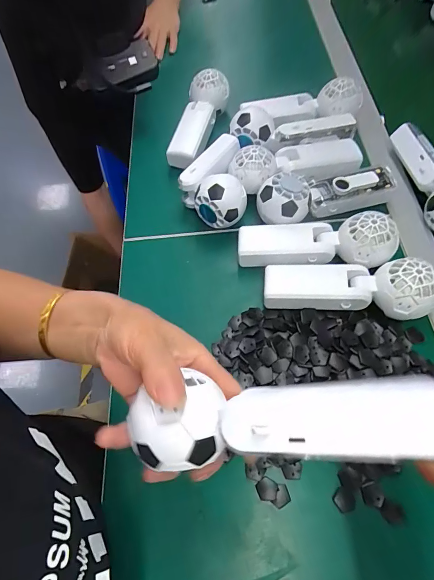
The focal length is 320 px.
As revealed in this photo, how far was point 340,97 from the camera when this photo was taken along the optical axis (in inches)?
19.04

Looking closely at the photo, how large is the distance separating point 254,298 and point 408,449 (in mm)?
252

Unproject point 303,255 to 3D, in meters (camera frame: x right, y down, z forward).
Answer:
(0.097, -0.038, 0.373)

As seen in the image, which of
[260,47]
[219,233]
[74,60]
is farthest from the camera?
[260,47]

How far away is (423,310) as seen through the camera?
0.330 metres

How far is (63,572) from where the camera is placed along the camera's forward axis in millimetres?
150

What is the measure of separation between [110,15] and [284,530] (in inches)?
23.02

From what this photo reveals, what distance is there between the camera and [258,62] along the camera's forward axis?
92.0 cm

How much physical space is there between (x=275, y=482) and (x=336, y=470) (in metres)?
0.057

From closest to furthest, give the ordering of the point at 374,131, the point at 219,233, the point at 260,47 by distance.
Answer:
the point at 219,233 → the point at 374,131 → the point at 260,47

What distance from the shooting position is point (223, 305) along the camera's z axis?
394 mm

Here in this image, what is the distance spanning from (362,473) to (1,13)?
30.98 inches

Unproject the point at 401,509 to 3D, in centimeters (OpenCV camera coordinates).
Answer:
(15.5, 18.5, 26.6)

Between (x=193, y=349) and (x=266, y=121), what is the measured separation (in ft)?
1.174

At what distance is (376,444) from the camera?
0.143 metres

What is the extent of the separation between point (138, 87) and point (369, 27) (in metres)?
0.638

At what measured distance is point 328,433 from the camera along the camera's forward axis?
152mm

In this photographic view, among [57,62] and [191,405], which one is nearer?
[191,405]

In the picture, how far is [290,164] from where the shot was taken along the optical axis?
0.434m

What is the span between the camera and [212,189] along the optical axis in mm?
384

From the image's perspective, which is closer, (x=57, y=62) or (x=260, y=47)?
(x=57, y=62)

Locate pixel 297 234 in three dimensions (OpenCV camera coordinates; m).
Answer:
(0.091, -0.063, 0.379)

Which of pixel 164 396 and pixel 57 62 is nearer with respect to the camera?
pixel 164 396
